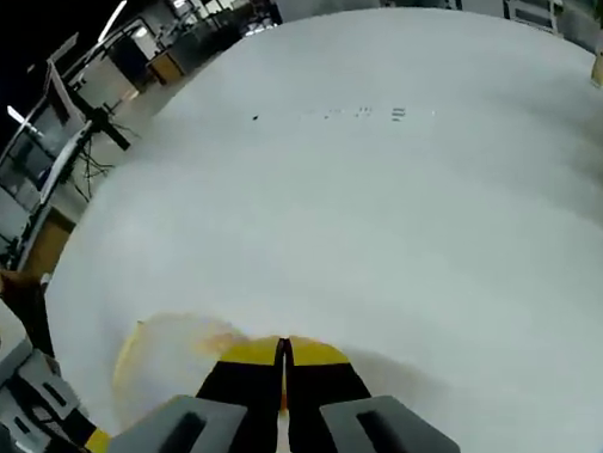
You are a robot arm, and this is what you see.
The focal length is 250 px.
**Is pixel (434, 102) located more distant from the camera compared to pixel (69, 311)? True or false?**
False.

**Is pixel (154, 31) located more distant from the camera compared to pixel (402, 158)? True or false?**
True.

**Is pixel (302, 173) located more distant from the camera compared to pixel (337, 99)? True or false?**
False.

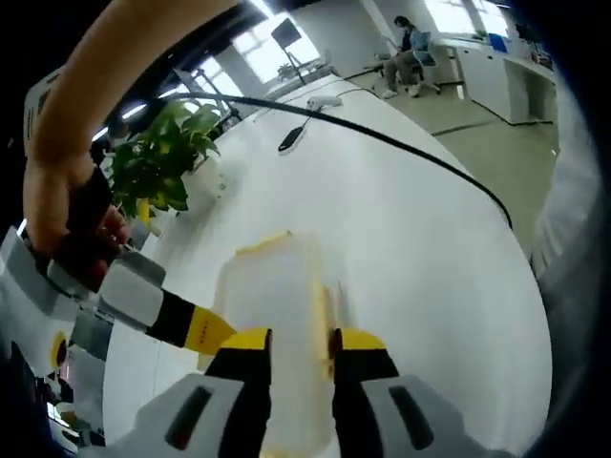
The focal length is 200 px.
**Is pixel (170, 196) located more distant from the camera compared to pixel (419, 185)? True or false?**
True.

**Is pixel (428, 338) located more distant from the camera compared to pixel (253, 130)? True or false?**
False.

**Is pixel (276, 146) located more distant from the camera compared to pixel (168, 376)? True or false?**
True.

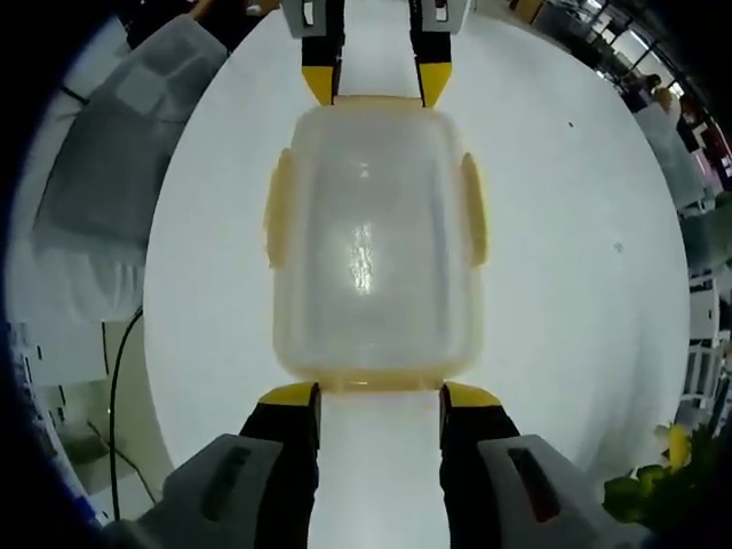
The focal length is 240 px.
**Is pixel (273, 157) located more distant from the camera compared to pixel (459, 407)? True or false?**
True.

**Is pixel (227, 406) located more distant from the camera compared to pixel (500, 159)? True or false?**
False.

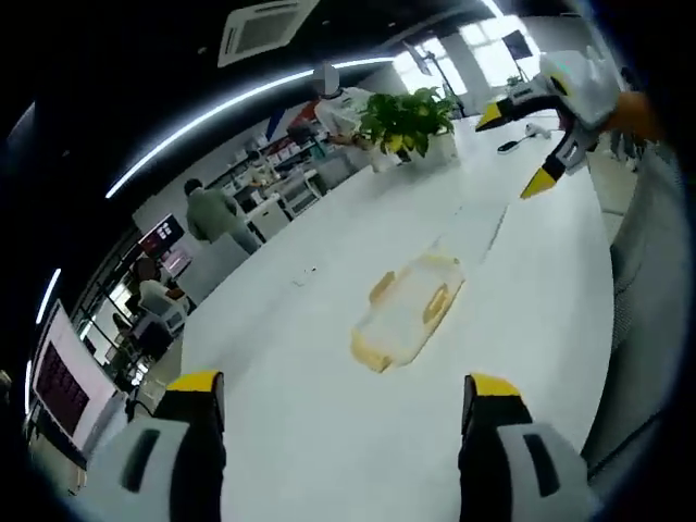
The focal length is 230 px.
**Is pixel (333, 454) located more distant from the camera compared to pixel (324, 422)? True or false?**
False.

**Is pixel (365, 404) located more distant from the camera compared to pixel (514, 194)? True or false?**
False.

